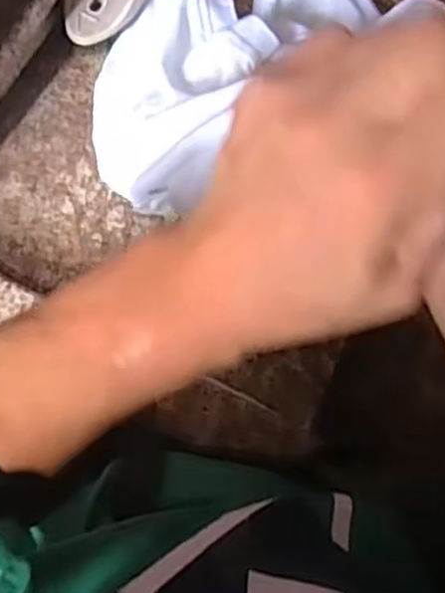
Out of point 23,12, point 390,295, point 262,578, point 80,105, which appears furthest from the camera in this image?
point 80,105

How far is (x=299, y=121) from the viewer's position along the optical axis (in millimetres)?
184

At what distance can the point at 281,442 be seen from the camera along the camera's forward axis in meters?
0.473

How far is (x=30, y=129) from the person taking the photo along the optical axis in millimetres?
496

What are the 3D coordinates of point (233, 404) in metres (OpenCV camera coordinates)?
(0.008, 0.069, 0.466)

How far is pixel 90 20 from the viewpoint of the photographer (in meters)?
0.485

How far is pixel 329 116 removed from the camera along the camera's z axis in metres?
0.180

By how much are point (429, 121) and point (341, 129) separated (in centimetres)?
2.2

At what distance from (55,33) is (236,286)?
374 millimetres

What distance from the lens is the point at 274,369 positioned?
49.9 cm

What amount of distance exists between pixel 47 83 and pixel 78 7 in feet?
0.192

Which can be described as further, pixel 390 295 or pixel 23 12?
pixel 23 12

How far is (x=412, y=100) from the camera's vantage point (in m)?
0.173

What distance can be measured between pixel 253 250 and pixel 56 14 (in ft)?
1.209

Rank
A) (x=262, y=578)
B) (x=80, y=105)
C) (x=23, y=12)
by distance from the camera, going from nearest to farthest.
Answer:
(x=262, y=578)
(x=23, y=12)
(x=80, y=105)

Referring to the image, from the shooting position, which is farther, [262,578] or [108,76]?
[108,76]

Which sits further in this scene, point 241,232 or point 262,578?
point 262,578

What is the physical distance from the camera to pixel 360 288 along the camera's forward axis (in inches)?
7.58

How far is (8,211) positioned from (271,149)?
0.332 metres

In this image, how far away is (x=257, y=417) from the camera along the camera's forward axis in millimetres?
471

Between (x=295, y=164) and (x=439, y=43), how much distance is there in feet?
0.163

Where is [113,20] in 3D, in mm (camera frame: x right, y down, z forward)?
(-77, -194, 486)

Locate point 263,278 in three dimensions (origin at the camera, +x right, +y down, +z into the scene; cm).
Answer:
(1.2, -0.5, 20.2)
